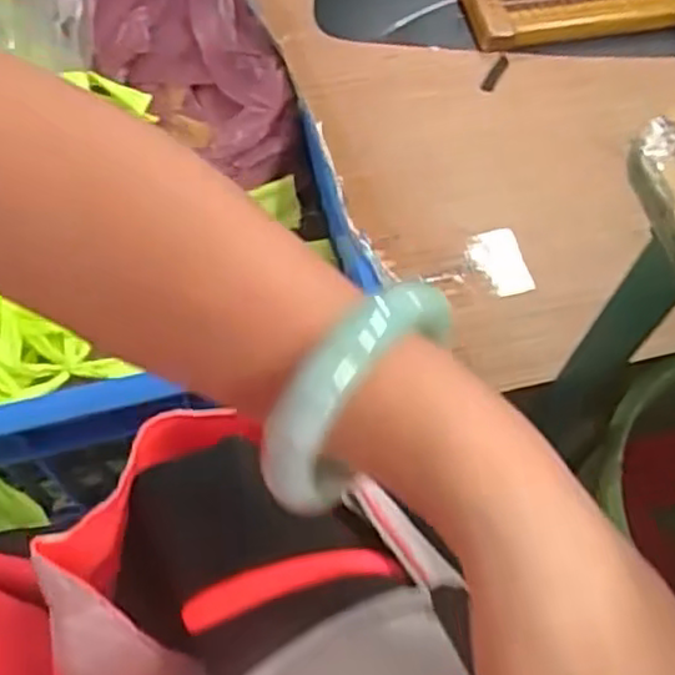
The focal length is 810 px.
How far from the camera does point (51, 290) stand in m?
0.245

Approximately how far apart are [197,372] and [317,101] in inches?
20.28

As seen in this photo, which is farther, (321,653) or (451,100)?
(451,100)

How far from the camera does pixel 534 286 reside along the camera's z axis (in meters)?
0.618

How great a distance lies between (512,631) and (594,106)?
60.1 cm

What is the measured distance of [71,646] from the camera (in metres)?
0.345

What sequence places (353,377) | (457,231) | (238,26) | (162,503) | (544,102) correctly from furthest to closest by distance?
(238,26)
(544,102)
(457,231)
(162,503)
(353,377)

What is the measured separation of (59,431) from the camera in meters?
0.617

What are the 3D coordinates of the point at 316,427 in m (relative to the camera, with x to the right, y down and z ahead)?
(-0.005, 0.023, 0.210)

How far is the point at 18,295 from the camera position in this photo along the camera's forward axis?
26.1cm

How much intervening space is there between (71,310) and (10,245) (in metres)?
0.026

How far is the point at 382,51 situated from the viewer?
0.734 m

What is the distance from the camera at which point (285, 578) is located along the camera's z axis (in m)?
0.293

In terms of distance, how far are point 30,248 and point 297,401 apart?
0.091m

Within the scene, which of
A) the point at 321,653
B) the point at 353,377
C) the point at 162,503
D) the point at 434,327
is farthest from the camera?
the point at 162,503

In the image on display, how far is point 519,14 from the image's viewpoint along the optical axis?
29.44 inches

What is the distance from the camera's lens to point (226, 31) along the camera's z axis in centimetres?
79.5

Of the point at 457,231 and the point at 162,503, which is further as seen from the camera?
the point at 457,231

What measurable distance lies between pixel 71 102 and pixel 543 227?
18.71 inches

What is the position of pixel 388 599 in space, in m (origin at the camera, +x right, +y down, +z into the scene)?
(0.018, 0.089, 0.281)

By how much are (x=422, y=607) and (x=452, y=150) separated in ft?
1.561

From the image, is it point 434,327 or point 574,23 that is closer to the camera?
point 434,327

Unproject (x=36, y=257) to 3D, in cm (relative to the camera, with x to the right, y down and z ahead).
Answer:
(-8.5, -2.3, 23.6)
